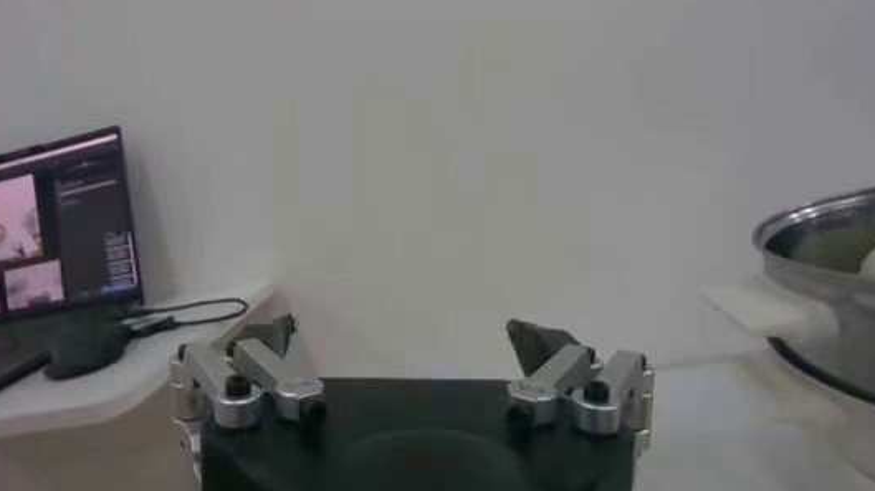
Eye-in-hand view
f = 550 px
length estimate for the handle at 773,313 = 7.7 cm
